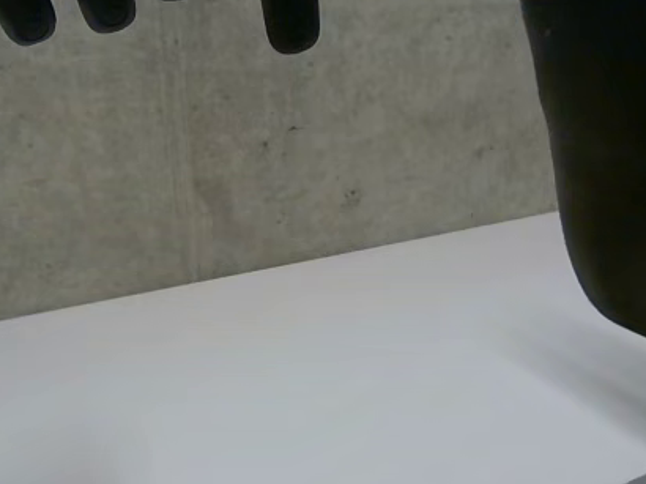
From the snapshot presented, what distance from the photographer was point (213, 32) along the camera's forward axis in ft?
2.158

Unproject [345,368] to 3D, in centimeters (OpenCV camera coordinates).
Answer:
(1.8, 10.4, 52.5)

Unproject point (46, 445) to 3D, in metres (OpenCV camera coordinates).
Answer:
(-0.197, 0.145, 0.442)

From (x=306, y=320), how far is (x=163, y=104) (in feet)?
0.913

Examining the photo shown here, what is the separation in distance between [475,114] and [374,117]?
0.155 meters

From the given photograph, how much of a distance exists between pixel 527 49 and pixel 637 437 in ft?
1.902

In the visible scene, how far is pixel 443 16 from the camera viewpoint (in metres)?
0.774

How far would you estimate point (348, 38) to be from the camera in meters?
0.728

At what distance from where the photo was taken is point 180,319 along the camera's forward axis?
0.632m

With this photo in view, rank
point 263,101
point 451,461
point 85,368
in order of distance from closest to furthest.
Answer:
1. point 451,461
2. point 85,368
3. point 263,101

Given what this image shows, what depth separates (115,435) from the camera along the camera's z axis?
44.8 cm

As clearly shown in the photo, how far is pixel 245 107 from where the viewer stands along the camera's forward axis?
69.7cm

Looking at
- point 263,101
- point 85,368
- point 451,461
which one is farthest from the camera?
point 263,101

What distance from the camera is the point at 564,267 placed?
0.723 meters

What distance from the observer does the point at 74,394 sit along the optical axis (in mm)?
502

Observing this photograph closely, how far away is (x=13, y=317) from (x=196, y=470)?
35.2 centimetres

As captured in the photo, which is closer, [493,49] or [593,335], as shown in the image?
[593,335]

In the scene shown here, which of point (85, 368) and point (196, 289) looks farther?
point (196, 289)

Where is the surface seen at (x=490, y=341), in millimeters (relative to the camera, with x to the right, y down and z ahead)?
(147, 87, 562)

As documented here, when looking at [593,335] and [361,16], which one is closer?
[593,335]

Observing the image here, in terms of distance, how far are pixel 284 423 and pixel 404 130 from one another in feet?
1.498

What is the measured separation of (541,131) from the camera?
89.6 cm

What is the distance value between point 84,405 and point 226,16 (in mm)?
422
